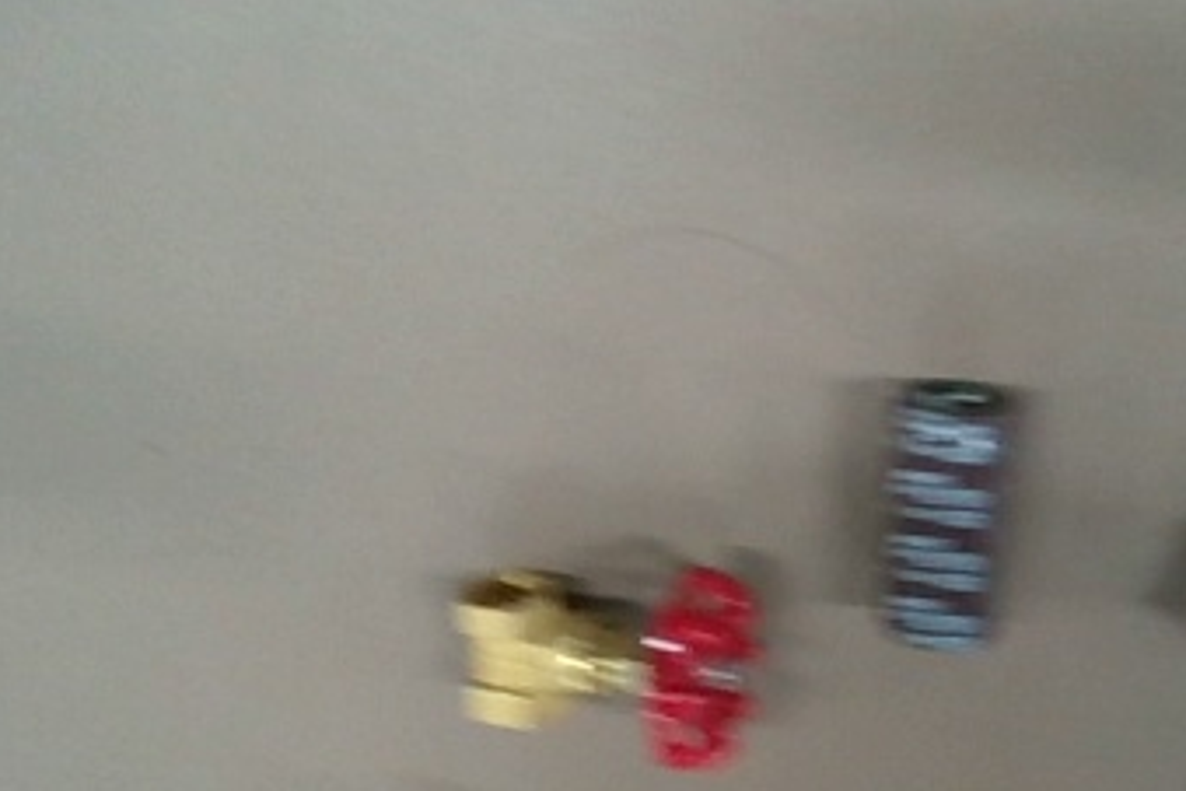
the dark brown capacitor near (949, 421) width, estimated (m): 0.027
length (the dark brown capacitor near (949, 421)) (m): 0.064
